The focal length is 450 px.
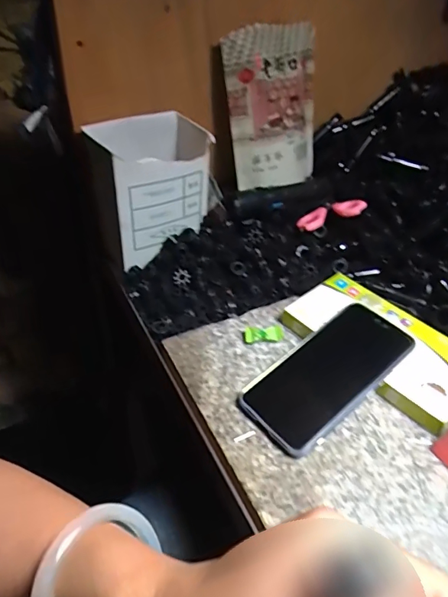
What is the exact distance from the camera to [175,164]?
50.4 cm

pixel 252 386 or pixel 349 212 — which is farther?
pixel 349 212

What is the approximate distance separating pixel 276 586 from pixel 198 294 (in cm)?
37.8

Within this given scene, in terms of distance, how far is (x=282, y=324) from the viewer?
475 millimetres

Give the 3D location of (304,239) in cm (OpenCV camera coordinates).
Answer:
(10.0, -7.3, 56.7)

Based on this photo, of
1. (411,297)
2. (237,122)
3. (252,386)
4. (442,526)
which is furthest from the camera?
(237,122)

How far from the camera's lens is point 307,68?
1.966 ft

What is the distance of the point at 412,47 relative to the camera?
70.8 centimetres

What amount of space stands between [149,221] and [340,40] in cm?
40.2

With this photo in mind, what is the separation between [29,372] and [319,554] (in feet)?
4.111

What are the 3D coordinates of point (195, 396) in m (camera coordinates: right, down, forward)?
(-0.025, 0.086, 0.401)

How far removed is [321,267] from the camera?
529 mm

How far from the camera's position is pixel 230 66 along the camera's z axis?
52.1 centimetres

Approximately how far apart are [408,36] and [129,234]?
21.15 inches

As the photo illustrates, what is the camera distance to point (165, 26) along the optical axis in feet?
1.704

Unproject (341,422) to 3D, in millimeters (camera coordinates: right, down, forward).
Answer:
(99, 105, 383)

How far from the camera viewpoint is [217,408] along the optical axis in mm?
393

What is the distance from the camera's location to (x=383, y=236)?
0.557 m

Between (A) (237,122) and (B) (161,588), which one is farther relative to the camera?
(A) (237,122)

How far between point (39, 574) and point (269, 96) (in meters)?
0.526

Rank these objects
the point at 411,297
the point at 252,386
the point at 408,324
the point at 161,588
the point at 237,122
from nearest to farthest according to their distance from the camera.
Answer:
1. the point at 161,588
2. the point at 252,386
3. the point at 408,324
4. the point at 411,297
5. the point at 237,122

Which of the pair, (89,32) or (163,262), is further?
(163,262)

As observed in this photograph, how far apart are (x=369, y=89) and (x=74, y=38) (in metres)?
0.488
